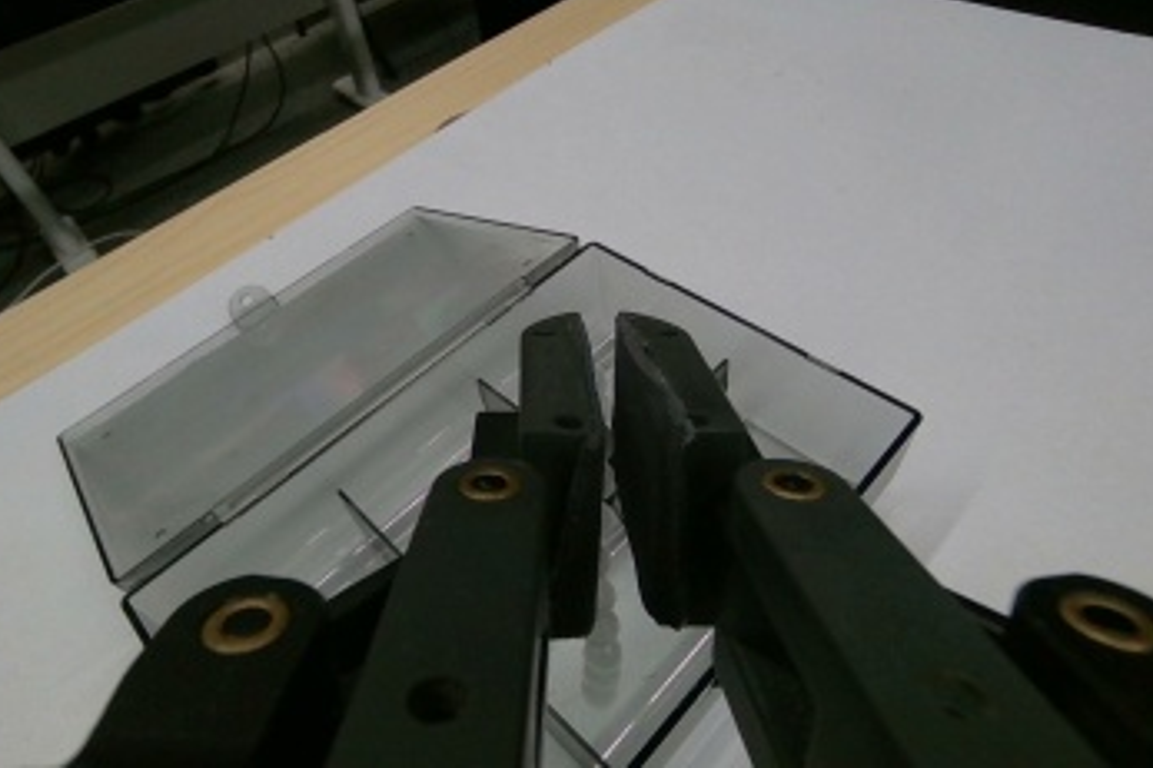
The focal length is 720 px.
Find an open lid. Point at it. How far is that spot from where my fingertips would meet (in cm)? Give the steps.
Where the fingertips would meet: pixel (610, 417), depth ≈ 11.4 cm
Open lid: pixel (323, 370), depth ≈ 29.2 cm
Forward = object depth - fingertip depth = 29.2 - 11.4 = 17.8 cm
Right of the fingertips ≈ -10.1 cm
Down from the fingertips ≈ -0.7 cm
Distance = sqrt(forward^2 + right^2 + down^2) = sqrt(17.8^2 + (-10.1)^2 + (-0.7)^2) = 20.5 cm
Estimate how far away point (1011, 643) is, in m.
0.06
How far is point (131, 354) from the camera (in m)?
0.32
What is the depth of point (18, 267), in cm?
150.5
